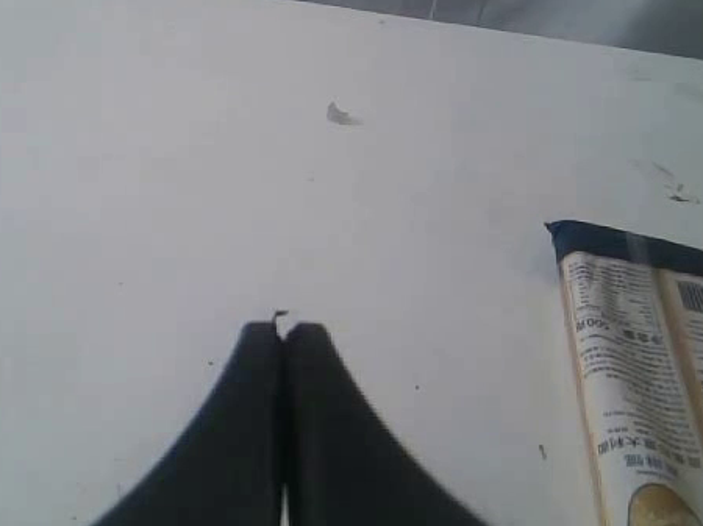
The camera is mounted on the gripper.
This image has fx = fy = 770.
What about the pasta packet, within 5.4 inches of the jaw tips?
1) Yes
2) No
2
